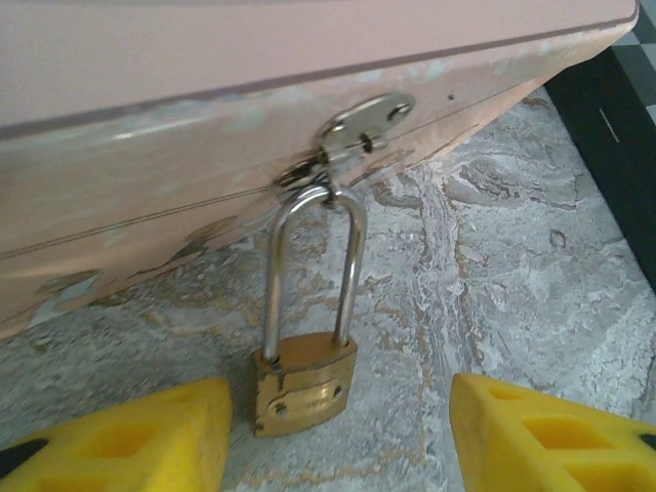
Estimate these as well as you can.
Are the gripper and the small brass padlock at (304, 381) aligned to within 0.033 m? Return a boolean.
True
